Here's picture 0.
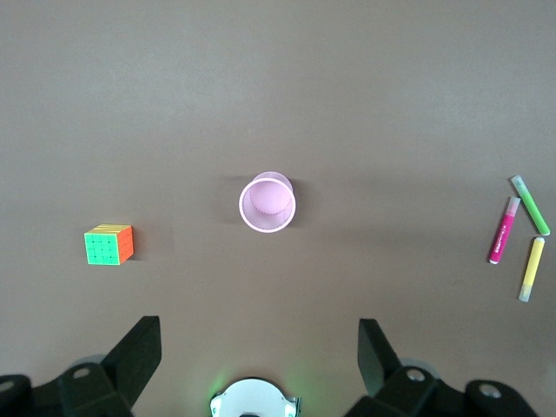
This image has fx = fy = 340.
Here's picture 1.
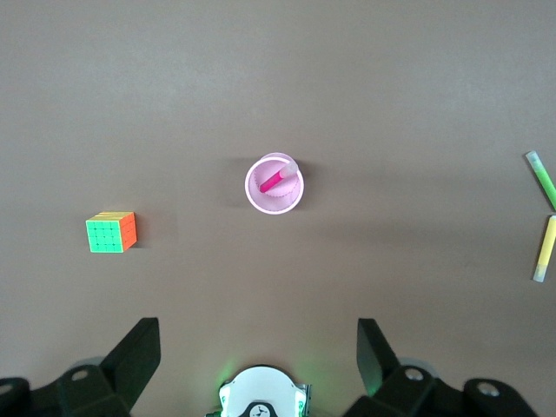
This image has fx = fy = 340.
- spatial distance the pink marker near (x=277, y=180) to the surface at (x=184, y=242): 23.6 centimetres.
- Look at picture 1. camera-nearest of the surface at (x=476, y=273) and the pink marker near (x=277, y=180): The pink marker near (x=277, y=180).
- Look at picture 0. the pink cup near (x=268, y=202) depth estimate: 63.0 centimetres.
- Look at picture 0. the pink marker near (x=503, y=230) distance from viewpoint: 63.7 centimetres.
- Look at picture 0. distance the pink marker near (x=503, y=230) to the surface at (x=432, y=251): 13.6 centimetres.
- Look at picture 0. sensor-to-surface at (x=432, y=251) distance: 65.7 centimetres.
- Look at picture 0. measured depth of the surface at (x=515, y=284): 67.1 centimetres.
